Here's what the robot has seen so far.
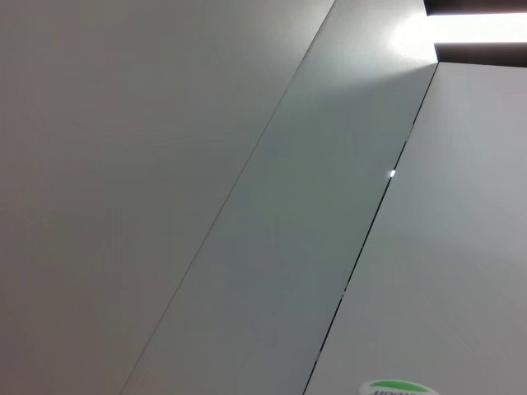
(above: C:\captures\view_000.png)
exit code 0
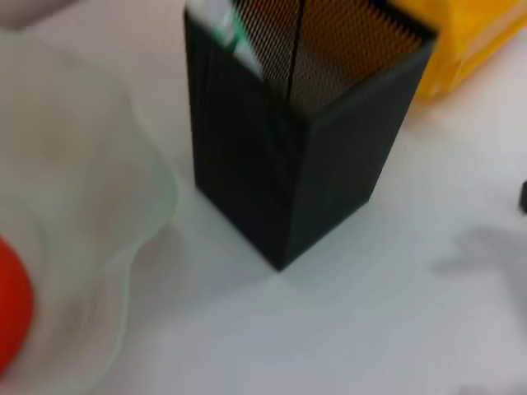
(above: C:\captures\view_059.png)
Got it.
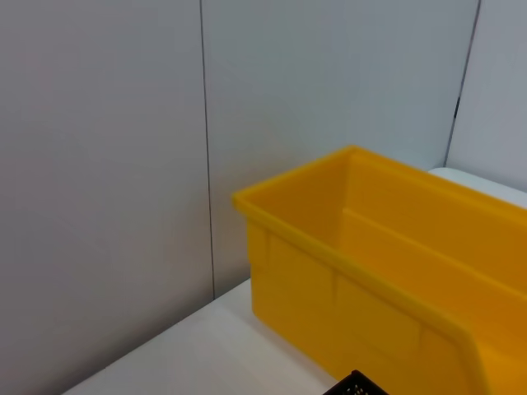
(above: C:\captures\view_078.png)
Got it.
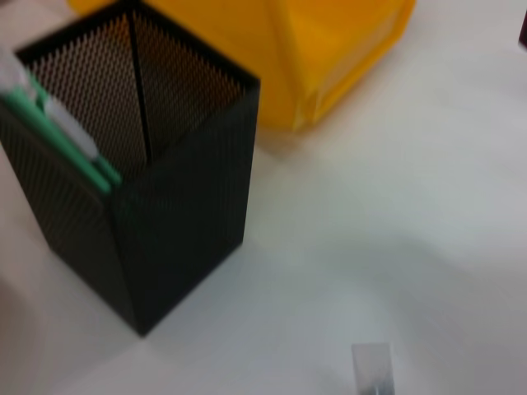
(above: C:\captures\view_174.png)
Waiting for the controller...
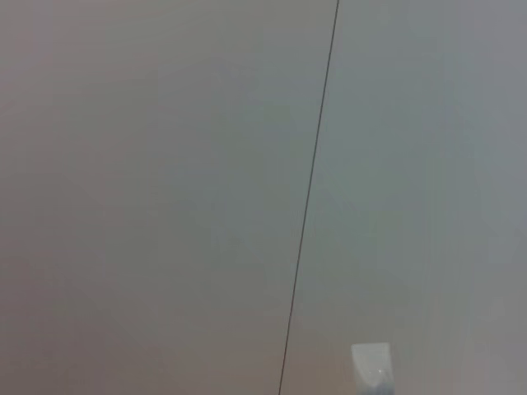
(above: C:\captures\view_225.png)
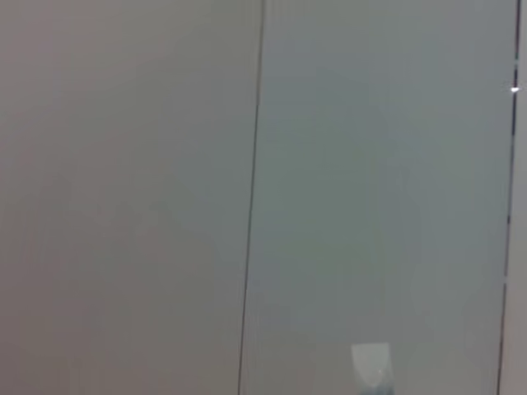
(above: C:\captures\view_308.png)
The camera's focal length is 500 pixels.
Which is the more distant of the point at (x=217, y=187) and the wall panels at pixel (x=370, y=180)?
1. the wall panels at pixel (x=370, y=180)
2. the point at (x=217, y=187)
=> 1.
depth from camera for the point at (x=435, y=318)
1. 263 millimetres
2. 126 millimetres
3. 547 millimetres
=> 3.
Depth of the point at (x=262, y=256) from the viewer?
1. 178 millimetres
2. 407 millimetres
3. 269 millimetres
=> 2.
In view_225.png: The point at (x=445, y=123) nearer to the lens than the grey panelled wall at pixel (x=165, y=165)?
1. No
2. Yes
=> 1.
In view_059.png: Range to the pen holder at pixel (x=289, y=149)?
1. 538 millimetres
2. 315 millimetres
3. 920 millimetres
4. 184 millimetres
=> 4.
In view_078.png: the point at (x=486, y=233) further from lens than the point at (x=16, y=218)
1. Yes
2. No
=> 1.
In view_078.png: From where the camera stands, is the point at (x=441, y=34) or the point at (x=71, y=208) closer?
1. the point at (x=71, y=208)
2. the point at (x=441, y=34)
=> 1.
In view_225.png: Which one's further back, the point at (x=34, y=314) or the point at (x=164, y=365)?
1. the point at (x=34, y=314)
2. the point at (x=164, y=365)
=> 2.
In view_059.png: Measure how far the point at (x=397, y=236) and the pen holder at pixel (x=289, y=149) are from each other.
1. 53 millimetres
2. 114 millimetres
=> 2.
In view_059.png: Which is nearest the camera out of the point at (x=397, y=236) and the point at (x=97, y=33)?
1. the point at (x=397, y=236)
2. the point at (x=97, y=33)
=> 1.
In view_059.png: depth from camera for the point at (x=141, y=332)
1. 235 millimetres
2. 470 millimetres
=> 1.
